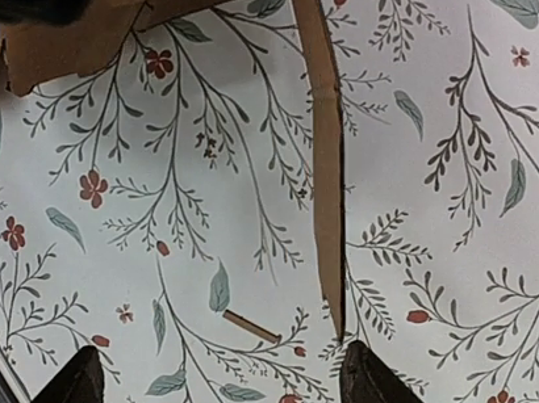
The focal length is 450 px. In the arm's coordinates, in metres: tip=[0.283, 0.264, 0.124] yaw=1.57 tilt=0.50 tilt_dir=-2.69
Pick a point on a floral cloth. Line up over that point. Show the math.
Floral cloth: pixel (125, 204)
Spot straight below the gripper: (277, 251)
Error right in the image ≈ -0.077 m
Error up in the image ≈ 0.022 m
Image right, in the arm's axes = (cos(yaw), sin(yaw)) = (cos(1.57), sin(1.57)) = (0.001, 1.000)
Image up, in the arm's axes = (-sin(yaw), cos(yaw)) = (-1.000, 0.001)
Move = error right · image right + error up · image up = -0.077 · (0.001, 1.000) + 0.022 · (-1.000, 0.001) = (-0.022, -0.077) m
Target = tip + move = (0.283, 0.264) + (-0.022, -0.077) = (0.261, 0.187) m
Distance to move = √((-0.022)² + (-0.077)²) = 0.080 m
Already lined up (within 0.02 m)? 0.080 ≥ 0.02, so no
